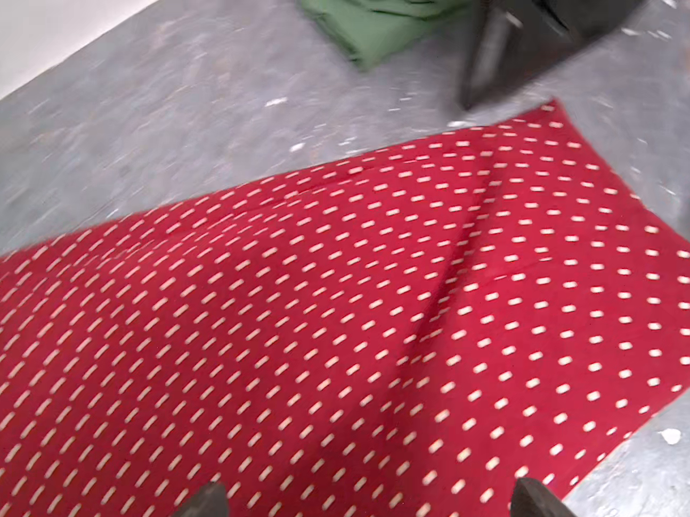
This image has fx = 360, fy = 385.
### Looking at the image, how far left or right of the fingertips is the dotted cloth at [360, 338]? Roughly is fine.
4 mm left.

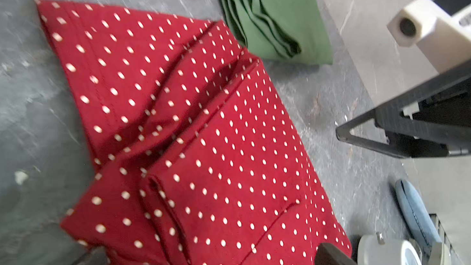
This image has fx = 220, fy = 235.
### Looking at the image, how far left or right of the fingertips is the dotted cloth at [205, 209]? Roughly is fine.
5 mm left.

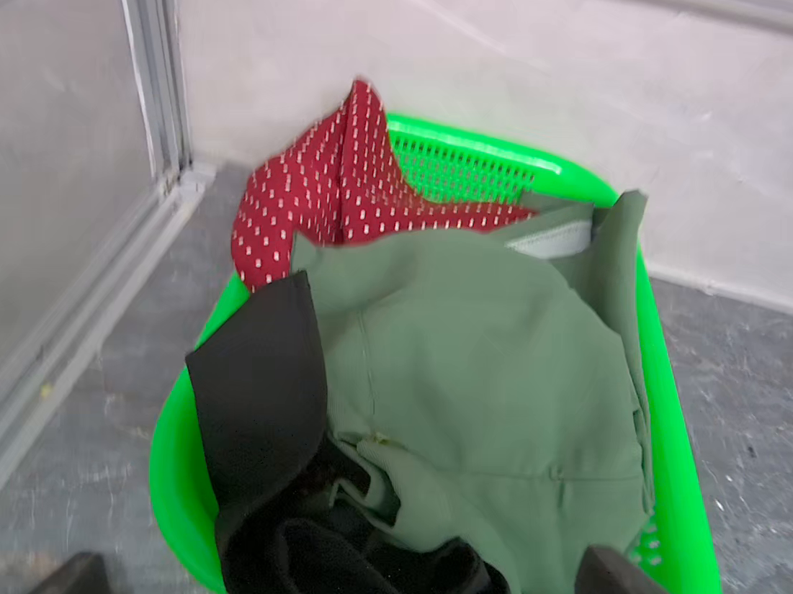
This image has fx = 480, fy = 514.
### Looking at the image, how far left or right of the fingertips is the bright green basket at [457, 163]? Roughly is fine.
98 mm right.

